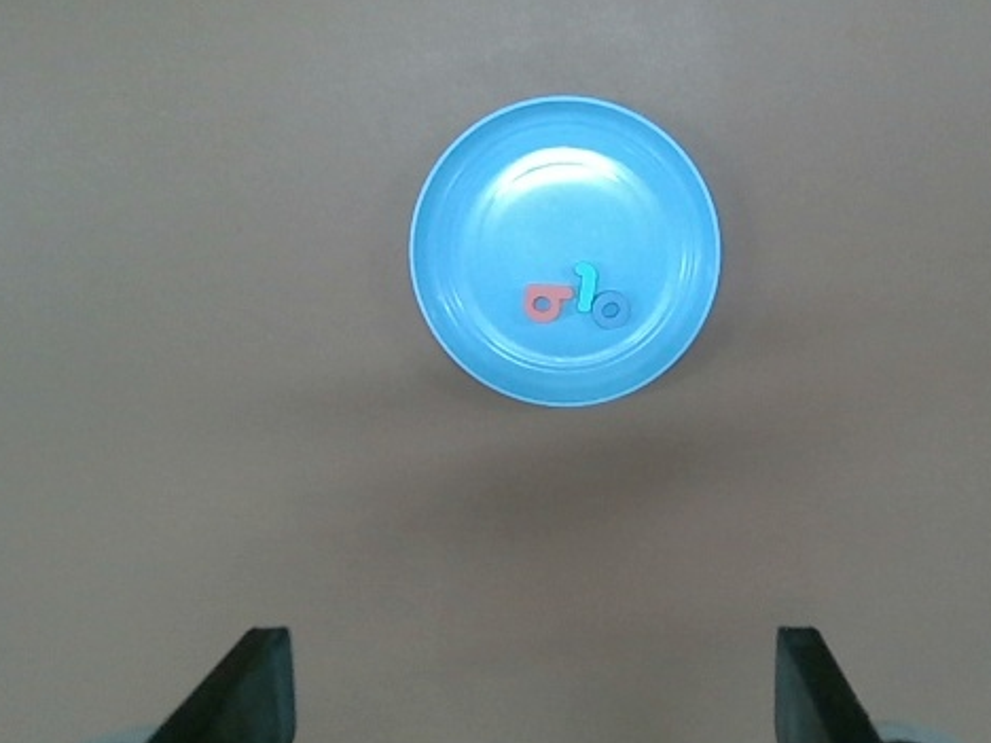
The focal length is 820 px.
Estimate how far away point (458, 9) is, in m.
0.519
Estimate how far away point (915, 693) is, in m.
0.612
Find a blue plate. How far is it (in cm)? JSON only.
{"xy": [566, 225], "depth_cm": 53.8}
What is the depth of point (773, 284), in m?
0.555
